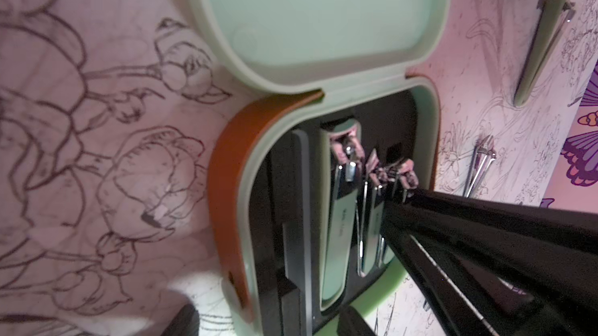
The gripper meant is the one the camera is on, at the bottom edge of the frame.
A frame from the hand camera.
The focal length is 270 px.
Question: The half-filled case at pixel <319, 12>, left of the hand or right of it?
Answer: right

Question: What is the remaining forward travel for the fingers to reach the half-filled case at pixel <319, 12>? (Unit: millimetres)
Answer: 25

